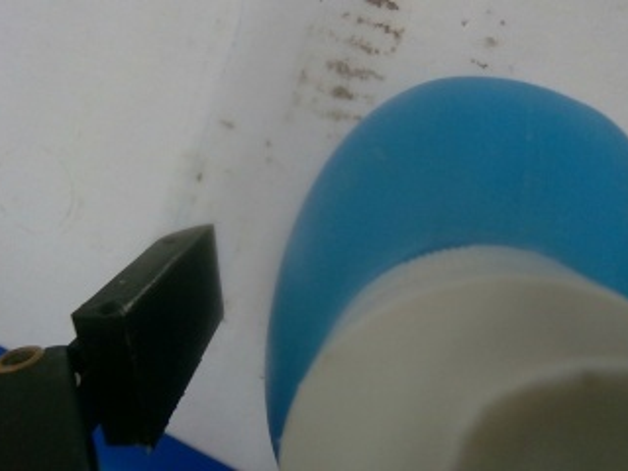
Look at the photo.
Prompt: How far away from the viewer does pixel [12, 138] sit?
Response: 249 mm

Prompt: Depth to pixel [24, 252], please.
Response: 260 mm

Prompt: how far between pixel [12, 138] and pixel [154, 81]
Response: 92 mm

Prompt: Find the distance between pixel [267, 313] and the camera.
Response: 234 mm

Prompt: For my depth test, please say which of pixel [69, 330] and pixel [307, 130] is the farther object.
Response: pixel [69, 330]

Prompt: distance pixel [307, 130] and pixel [69, 330]
Response: 186 mm

Prompt: Please report the distance between the lens and pixel [18, 226].
Response: 258 mm

Prompt: Give the depth of pixel [154, 81] relative to the camera.
Response: 227 mm

